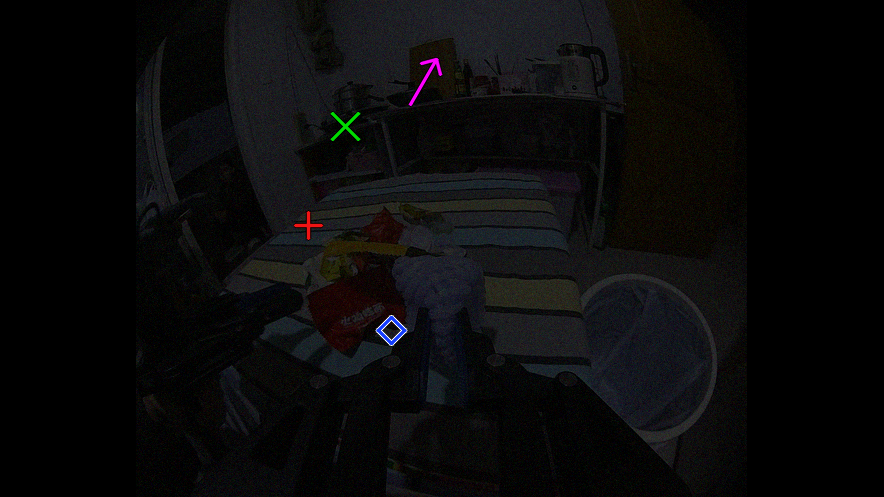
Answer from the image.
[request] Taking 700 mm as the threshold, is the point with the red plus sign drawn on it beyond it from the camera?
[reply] No
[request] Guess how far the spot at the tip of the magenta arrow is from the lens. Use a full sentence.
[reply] Measured from the camera, the spot at the tip of the magenta arrow is 1018 mm away.
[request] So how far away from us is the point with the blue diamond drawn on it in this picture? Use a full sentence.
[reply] Seen from the camera, the point with the blue diamond drawn on it lies at a depth of 217 mm.
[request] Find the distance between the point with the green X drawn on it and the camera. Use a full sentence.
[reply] The point with the green X drawn on it has a depth from the camera of 1106 mm.
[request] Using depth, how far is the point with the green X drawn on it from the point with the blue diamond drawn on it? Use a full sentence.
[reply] Going straight from the point with the green X drawn on it to the point with the blue diamond drawn on it covers 1294 mm.
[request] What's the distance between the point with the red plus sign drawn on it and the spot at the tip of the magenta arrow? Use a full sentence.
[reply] The point with the red plus sign drawn on it and the spot at the tip of the magenta arrow are 1242 mm apart.
